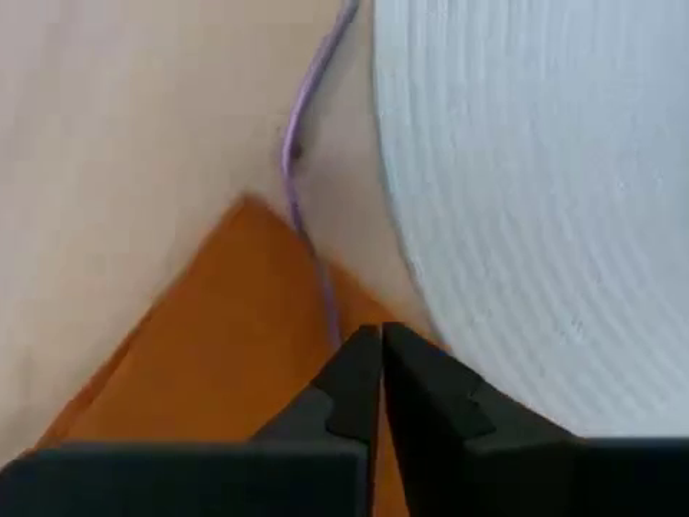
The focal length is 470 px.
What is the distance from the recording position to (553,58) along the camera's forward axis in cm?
12.8

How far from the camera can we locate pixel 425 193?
0.13 meters

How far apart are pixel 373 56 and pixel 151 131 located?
0.07 meters

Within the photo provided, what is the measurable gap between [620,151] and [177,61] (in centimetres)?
12.7

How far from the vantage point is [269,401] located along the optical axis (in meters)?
0.13

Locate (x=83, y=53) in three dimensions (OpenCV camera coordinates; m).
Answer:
(-0.071, -0.056, 0.125)

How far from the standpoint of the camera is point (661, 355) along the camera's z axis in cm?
14.0

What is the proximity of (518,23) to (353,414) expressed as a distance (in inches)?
4.56

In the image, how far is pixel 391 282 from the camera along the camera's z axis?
137 millimetres

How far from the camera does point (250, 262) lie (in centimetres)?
13.3

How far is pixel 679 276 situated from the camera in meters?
0.14

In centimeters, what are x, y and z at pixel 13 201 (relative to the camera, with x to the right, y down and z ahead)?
(-9.3, -1.6, 12.9)

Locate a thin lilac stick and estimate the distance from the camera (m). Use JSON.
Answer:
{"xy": [294, 125], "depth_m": 0.130}

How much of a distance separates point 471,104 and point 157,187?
9.1cm

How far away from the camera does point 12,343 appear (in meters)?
0.13
